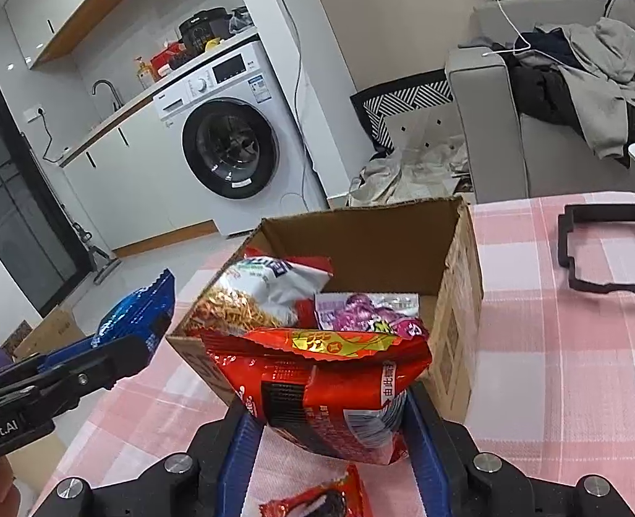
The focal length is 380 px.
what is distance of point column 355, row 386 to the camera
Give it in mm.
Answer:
90 mm
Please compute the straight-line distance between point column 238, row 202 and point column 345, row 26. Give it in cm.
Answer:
118.7 cm
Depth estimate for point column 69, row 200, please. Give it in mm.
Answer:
2456 mm
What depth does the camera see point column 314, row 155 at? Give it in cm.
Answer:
174.5 cm
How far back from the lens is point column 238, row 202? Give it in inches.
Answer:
80.1 in
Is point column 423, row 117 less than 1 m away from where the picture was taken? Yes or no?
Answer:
no
